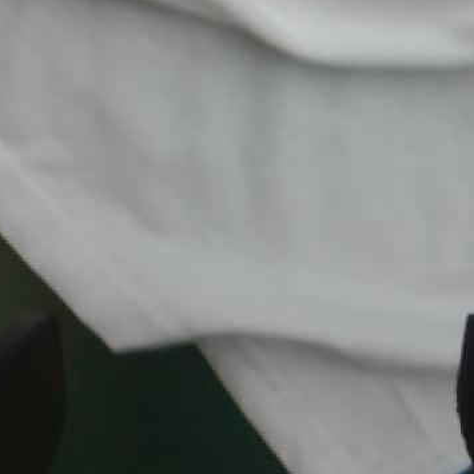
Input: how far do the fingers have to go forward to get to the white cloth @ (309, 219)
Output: 0.122 meters
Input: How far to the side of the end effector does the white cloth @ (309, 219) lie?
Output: Right: 0.018 meters
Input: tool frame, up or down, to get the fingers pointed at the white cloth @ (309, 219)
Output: Down
